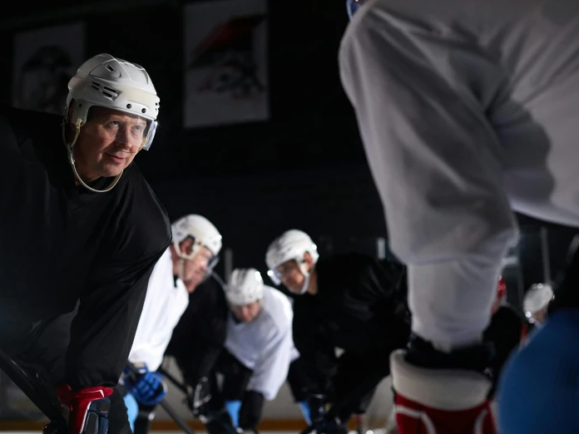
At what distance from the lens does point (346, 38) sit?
2.09 ft

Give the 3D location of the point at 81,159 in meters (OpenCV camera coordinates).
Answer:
(-0.54, -0.15, 1.71)

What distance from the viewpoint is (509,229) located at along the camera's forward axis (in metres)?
0.57

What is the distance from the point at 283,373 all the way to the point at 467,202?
467 centimetres

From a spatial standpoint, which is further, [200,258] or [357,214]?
[357,214]

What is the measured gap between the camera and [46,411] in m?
1.64

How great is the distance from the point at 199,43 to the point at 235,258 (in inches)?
109

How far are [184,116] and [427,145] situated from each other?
7.90 meters

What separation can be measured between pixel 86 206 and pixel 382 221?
559 centimetres

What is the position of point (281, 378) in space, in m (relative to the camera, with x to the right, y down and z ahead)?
(-0.06, 1.25, 5.07)

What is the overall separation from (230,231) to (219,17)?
2623mm

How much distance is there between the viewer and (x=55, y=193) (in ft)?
5.46

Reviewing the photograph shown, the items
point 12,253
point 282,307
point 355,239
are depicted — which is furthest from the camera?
point 355,239

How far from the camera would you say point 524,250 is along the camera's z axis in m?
6.35

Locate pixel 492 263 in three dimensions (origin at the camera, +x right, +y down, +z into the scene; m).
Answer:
(0.19, 0.04, 0.60)

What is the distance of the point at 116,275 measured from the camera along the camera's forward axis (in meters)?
1.77

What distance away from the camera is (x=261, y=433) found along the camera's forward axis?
5.25 metres

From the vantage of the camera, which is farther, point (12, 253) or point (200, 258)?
point (200, 258)

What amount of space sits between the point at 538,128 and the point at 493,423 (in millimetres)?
280

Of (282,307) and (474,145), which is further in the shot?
(282,307)

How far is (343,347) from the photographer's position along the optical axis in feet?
12.7

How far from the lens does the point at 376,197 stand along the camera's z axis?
7.26m

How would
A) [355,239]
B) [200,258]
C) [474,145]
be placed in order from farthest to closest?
1. [355,239]
2. [200,258]
3. [474,145]
